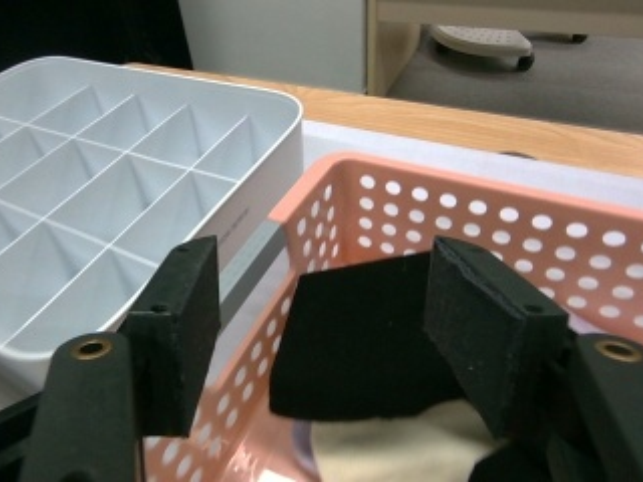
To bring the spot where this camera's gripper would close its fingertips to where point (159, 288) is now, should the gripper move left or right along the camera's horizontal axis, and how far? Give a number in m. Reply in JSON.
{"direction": "left", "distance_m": 0.029}

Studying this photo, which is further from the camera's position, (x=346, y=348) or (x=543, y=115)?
(x=543, y=115)

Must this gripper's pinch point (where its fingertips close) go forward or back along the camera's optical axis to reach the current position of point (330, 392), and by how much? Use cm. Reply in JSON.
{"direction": "forward", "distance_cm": 6.9}

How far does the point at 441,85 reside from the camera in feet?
5.388

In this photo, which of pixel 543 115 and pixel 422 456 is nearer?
pixel 422 456

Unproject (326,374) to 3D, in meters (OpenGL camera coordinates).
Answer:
(0.002, -0.056, -0.184)

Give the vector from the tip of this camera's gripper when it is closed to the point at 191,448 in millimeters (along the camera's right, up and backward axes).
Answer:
(-54, -79, -66)

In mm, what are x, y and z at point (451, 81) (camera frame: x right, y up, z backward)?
(478, 594, -1662)

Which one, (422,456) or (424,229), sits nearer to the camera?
(422,456)

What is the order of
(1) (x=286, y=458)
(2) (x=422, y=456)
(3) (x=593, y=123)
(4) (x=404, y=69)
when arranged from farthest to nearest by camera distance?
(4) (x=404, y=69)
(3) (x=593, y=123)
(1) (x=286, y=458)
(2) (x=422, y=456)

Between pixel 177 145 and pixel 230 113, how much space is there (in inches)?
2.14

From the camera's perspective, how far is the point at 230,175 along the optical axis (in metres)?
0.340

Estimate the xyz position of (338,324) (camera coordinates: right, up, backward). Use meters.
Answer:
(0.007, -0.038, -0.201)

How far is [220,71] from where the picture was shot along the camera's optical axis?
1.641 m

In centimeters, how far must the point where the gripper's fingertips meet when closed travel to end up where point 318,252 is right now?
14.2

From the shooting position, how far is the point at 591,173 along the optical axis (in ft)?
1.158

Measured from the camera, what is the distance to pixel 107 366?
60 millimetres

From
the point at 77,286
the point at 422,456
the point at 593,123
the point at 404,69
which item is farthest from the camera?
the point at 404,69

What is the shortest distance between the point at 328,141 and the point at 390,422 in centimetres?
27.2

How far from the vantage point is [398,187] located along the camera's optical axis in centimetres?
24.5

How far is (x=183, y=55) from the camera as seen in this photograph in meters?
1.452

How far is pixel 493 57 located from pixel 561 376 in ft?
6.445

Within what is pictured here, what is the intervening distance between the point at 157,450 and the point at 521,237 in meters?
0.196

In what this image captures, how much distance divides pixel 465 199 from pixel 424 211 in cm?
2.3

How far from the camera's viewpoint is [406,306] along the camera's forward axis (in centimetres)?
20.7

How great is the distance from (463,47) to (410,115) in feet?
4.733

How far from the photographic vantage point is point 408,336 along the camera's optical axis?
19.5 cm
